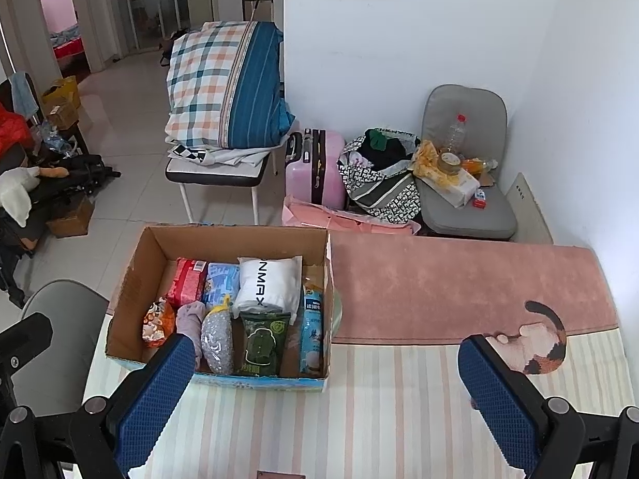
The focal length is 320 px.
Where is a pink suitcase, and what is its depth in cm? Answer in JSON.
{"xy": [312, 175], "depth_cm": 113.6}
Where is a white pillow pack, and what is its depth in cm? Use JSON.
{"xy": [269, 285], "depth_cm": 50.0}
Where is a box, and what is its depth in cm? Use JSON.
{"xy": [70, 222], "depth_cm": 138.9}
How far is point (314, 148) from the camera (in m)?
1.18
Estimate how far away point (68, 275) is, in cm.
129.7
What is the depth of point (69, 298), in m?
0.46
